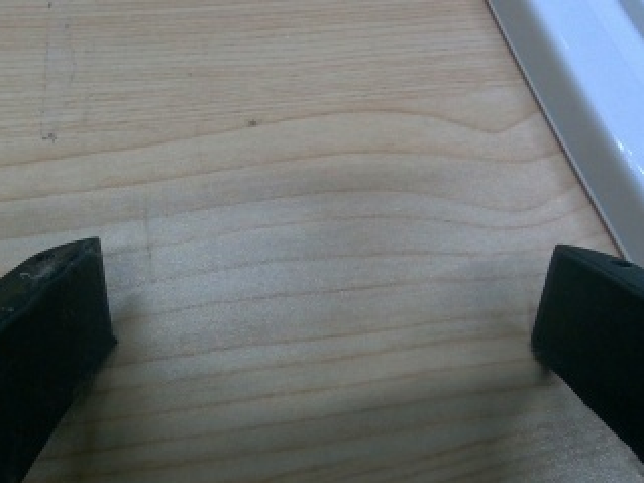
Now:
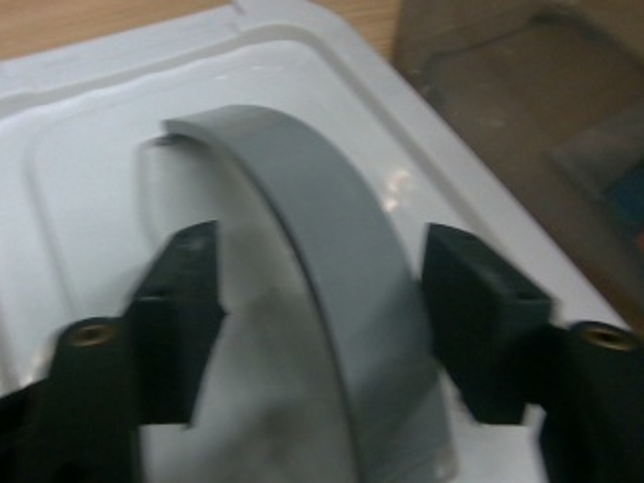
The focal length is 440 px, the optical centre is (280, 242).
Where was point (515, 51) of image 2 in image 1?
out of view
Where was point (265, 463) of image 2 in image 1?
out of view
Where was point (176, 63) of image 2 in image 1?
out of view
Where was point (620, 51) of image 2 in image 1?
out of view
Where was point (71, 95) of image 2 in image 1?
out of view
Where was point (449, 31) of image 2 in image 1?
out of view
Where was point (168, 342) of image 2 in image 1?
on the gripper
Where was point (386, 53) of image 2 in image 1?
out of view
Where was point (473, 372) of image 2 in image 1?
on the gripper
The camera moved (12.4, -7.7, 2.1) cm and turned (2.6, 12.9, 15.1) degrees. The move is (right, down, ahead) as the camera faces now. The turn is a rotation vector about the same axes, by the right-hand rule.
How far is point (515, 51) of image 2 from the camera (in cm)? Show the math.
Same point in image 1: out of view, so can't triangulate
Estimated depth ≈ 20.0 cm
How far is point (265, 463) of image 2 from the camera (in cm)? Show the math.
Same point in image 1: out of view, so can't triangulate
Estimated depth ≈ 11.1 cm
